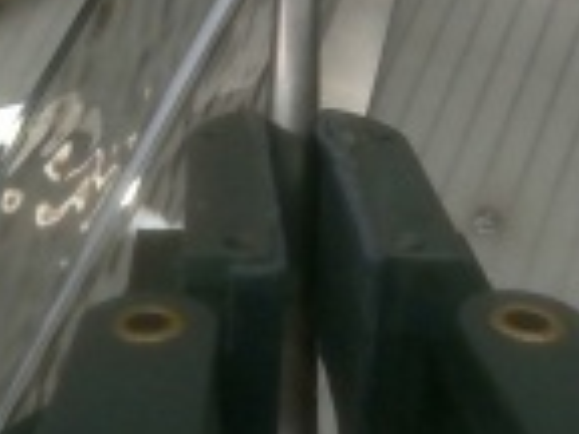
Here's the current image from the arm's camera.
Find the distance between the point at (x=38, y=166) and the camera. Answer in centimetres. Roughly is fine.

22

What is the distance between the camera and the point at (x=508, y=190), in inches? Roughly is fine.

11

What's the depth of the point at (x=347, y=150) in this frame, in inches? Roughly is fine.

4

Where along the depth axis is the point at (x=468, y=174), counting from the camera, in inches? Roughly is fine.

11

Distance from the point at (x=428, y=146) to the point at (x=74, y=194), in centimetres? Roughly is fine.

11

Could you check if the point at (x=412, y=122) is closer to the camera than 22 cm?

No.

